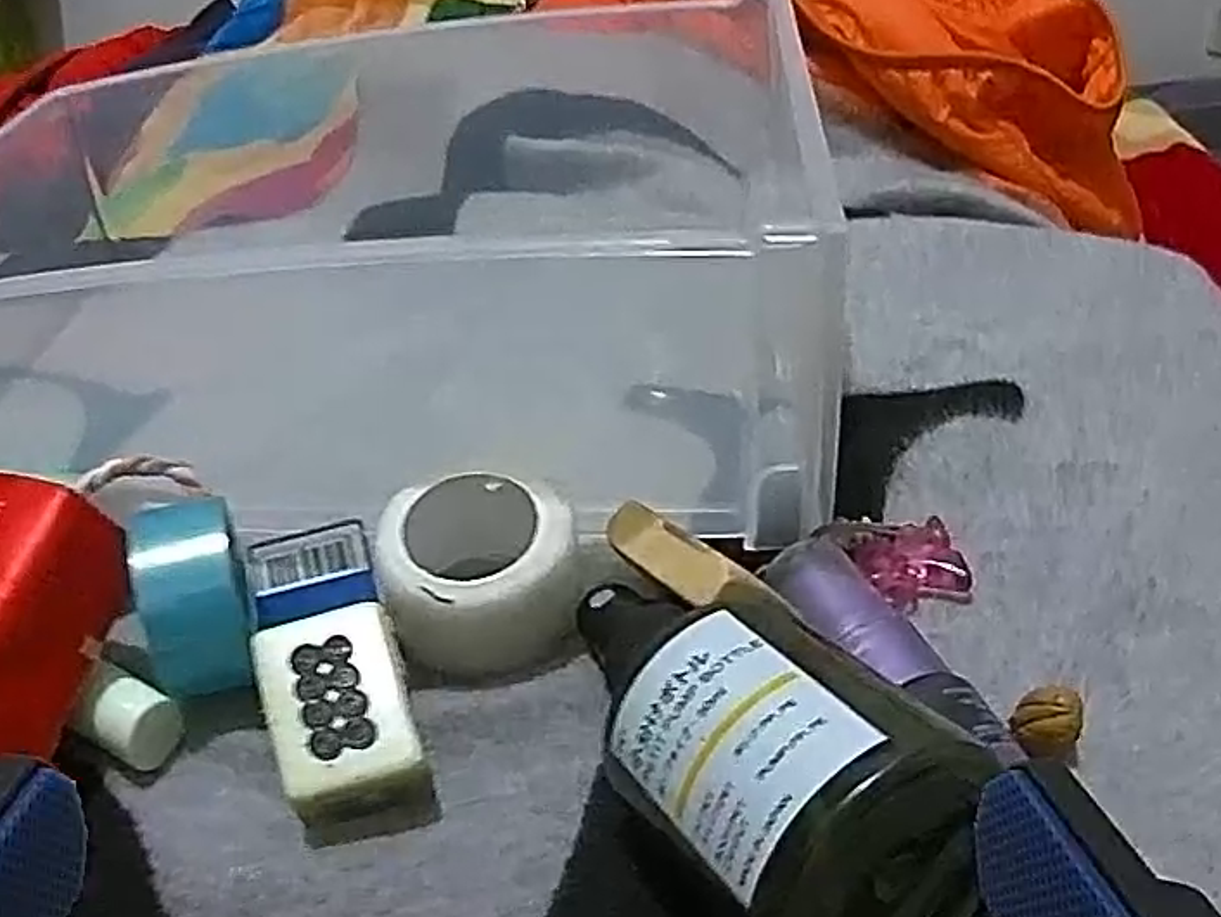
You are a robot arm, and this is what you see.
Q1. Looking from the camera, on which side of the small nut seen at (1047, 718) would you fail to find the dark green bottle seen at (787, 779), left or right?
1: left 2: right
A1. 2: right

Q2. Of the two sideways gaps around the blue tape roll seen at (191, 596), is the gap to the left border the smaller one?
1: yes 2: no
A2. 1: yes

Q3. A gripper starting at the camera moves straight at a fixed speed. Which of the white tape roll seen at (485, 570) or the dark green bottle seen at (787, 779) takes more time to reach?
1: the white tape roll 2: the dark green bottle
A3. 1: the white tape roll

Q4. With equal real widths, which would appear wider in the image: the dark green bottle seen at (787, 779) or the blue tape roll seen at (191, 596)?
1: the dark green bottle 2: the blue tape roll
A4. 1: the dark green bottle

